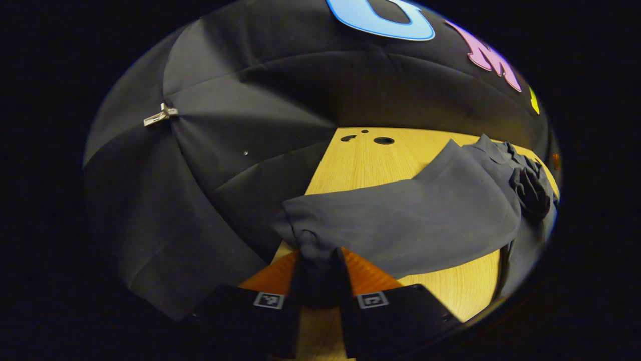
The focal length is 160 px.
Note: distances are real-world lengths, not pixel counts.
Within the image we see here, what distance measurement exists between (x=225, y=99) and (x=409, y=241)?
53.1cm

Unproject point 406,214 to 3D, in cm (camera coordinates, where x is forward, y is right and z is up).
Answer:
(16.0, 9.9, -4.0)

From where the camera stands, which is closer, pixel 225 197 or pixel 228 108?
pixel 228 108

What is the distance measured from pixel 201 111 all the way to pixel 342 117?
0.433 metres

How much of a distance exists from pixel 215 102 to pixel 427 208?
0.544m

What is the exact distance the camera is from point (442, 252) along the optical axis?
0.110m

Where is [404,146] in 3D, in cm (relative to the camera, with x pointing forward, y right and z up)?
(33.3, 20.1, 10.0)

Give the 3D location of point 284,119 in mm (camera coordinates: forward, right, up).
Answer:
(439, -106, 219)

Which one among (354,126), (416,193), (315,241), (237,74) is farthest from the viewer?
(354,126)

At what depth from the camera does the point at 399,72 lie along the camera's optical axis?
285mm

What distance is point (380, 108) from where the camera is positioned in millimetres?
409

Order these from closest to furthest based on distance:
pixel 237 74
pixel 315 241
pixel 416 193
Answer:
pixel 315 241 < pixel 416 193 < pixel 237 74

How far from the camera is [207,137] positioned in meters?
0.352

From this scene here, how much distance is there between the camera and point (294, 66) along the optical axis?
12.39 inches

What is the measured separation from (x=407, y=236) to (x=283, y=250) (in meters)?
0.130

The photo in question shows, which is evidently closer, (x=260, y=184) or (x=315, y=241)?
(x=315, y=241)

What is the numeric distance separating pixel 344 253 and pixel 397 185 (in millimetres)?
138

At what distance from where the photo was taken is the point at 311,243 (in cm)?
14.4

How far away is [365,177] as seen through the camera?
0.255 meters

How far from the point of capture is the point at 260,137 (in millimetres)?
436

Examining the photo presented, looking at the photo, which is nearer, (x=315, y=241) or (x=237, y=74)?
(x=315, y=241)

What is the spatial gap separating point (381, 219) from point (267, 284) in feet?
0.440

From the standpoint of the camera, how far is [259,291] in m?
0.067
